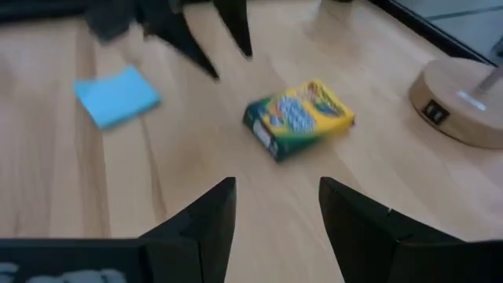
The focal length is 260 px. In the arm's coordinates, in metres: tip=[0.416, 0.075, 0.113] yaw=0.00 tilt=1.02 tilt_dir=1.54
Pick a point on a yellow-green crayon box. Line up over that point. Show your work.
Yellow-green crayon box: at (291, 119)
Where the gripper would land: (257, 259)
Offset right in the image ≈ 0.036 m
Offset up in the image ≈ 0.136 m
Image right, in the arm's axes = (cos(yaw), sin(yaw)) = (cos(0.00), sin(0.00)) = (1.000, 0.000)
Image up, in the arm's axes = (-sin(yaw), cos(yaw)) = (0.000, 1.000)
Move = offset right * image right + offset up * image up = 0.036 * (1.000, 0.000) + 0.136 * (0.000, 1.000) = (0.036, 0.136) m
Target = tip + move = (0.416, 0.075) + (0.036, 0.136) = (0.452, 0.211) m
Distance to move = sqrt(0.036^2 + 0.136^2) = 0.141 m
Lined up before the move (within 0.02 m)? 0.141 >= 0.02, so no
